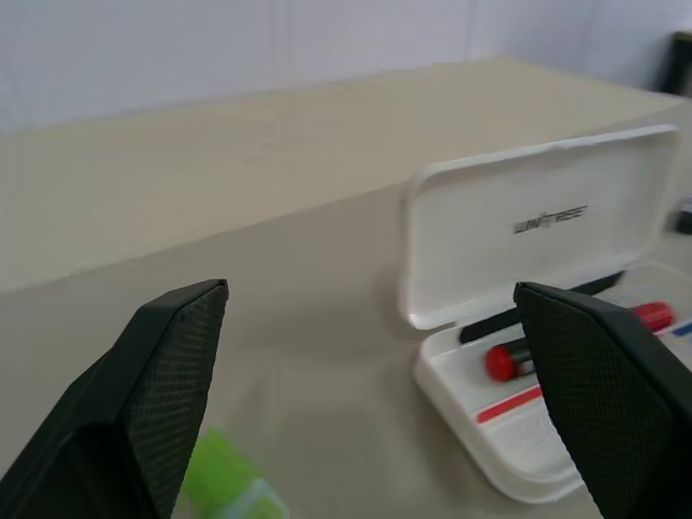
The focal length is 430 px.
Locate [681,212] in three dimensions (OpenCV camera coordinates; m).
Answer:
(0.267, -0.040, 0.328)

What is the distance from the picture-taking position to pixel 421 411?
196 millimetres

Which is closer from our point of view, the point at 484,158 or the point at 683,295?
the point at 484,158

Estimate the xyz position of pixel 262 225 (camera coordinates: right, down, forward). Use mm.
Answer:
(-63, -30, 336)

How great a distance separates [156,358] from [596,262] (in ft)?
0.822

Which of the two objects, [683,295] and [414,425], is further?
[683,295]

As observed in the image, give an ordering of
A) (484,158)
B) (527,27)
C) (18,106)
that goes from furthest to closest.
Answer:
1. (527,27)
2. (18,106)
3. (484,158)

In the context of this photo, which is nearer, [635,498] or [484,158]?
[635,498]

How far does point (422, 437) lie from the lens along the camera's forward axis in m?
0.186

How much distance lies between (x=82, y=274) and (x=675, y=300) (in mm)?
369

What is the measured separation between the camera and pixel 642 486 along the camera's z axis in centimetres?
6.1

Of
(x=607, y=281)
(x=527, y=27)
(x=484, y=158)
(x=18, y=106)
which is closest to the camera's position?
(x=484, y=158)

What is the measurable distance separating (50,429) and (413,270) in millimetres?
168

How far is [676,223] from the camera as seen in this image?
12.45 inches

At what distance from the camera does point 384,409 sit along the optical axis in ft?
0.642

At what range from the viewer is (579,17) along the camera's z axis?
853 millimetres

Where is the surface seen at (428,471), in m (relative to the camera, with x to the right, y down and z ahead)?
(0.036, 0.086, 0.174)

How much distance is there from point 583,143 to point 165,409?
0.210 metres

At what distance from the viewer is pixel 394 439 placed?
0.185 metres

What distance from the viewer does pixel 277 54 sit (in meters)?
0.642

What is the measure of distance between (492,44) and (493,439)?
840mm

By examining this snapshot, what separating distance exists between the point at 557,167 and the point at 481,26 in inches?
28.82

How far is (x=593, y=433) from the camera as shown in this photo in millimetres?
72
